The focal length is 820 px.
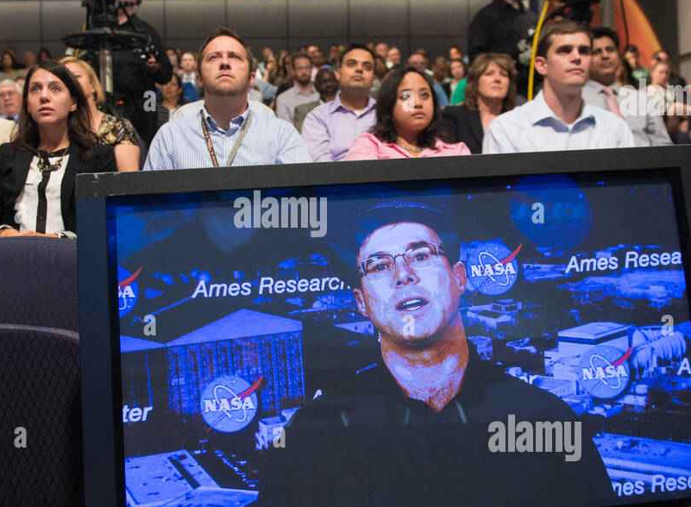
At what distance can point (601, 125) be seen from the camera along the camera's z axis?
112 inches

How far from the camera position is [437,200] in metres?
1.10

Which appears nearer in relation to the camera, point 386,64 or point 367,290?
point 367,290

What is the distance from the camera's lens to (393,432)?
3.41ft

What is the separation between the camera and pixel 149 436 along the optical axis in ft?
3.29

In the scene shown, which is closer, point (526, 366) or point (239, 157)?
point (526, 366)

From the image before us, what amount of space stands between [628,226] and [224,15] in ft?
41.6

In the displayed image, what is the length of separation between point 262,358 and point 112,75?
389 cm

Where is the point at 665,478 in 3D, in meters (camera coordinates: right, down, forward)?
(0.41, 0.29, 1.11)

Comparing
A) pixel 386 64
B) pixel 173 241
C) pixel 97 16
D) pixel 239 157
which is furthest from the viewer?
pixel 386 64

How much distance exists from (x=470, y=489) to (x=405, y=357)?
0.18m

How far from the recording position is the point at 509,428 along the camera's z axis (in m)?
1.06

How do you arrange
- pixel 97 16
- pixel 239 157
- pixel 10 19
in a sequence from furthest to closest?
pixel 10 19 > pixel 97 16 > pixel 239 157

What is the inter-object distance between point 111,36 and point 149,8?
30.5 ft

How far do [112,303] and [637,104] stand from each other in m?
3.47

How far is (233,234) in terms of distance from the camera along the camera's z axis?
1.05 metres

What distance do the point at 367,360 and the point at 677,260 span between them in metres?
0.45

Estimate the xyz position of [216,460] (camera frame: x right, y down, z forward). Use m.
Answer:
(-0.16, 0.26, 1.01)

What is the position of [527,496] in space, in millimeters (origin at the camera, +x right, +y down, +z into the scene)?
(229, 307, 1062)

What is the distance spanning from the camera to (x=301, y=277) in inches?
41.6

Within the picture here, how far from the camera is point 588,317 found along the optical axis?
3.64 feet

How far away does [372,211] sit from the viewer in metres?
1.08

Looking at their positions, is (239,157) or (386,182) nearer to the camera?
(386,182)
